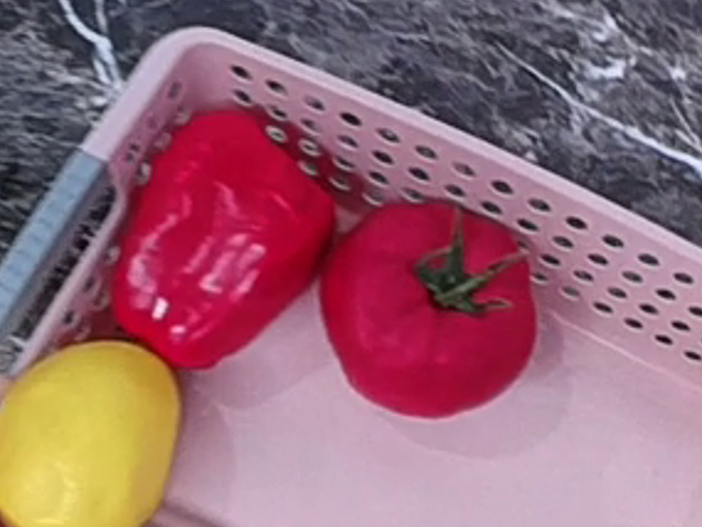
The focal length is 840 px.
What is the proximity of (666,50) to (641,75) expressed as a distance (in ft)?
0.080

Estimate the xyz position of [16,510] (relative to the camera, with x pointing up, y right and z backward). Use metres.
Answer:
(-0.083, -0.108, -0.255)

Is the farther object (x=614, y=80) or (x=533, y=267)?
(x=614, y=80)

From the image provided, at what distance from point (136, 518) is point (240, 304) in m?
0.082

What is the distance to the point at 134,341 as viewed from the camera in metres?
0.313

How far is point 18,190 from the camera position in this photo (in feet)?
1.178

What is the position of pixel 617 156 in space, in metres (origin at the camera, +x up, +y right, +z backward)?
(0.049, 0.127, -0.387)

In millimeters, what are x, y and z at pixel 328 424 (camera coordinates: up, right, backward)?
(-63, -8, -330)

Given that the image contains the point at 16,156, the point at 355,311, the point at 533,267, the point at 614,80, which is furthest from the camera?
the point at 614,80

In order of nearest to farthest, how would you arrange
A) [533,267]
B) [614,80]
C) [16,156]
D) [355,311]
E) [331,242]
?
1. [355,311]
2. [331,242]
3. [533,267]
4. [16,156]
5. [614,80]

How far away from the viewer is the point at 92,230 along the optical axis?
30.1 cm

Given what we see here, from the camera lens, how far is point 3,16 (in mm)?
394

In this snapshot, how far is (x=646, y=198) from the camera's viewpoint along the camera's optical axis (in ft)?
1.248

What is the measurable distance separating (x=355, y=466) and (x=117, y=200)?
137 mm

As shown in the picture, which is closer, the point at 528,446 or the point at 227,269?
the point at 227,269

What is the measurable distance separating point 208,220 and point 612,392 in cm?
18.2

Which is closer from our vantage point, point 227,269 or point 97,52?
point 227,269

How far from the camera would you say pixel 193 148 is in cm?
29.4

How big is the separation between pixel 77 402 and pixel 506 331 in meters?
0.147

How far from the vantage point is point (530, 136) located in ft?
1.268

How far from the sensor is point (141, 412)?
0.274 m

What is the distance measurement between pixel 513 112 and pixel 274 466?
0.195 metres

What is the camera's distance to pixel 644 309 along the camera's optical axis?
323mm
